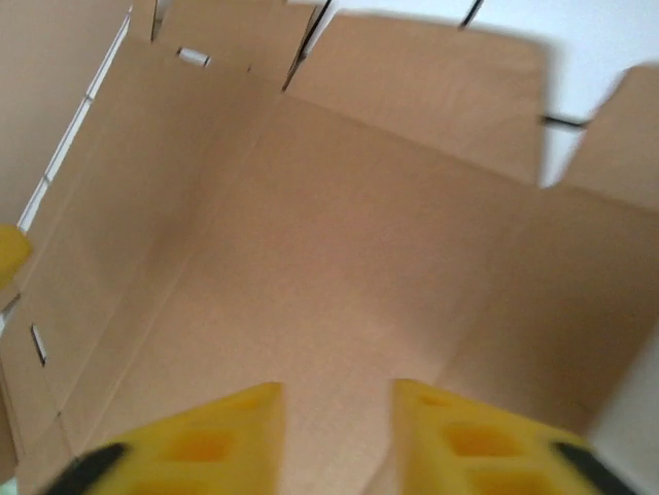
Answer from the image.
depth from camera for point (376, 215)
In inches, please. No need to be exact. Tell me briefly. Seen from the camera, point (376, 215) lies at a depth of 7 inches.
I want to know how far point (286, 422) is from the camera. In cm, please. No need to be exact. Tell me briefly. The distance from the camera to point (286, 422) is 18 centimeters.
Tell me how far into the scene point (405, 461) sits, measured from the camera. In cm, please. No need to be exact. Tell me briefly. From the viewpoint of this photo, point (405, 461) is 7 centimeters away.
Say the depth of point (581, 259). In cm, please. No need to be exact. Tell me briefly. Point (581, 259) has a depth from the camera of 13 centimeters.
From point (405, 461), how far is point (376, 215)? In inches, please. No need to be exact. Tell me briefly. distance from point (405, 461) to point (376, 215) is roughly 5 inches
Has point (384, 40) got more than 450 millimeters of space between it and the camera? No.
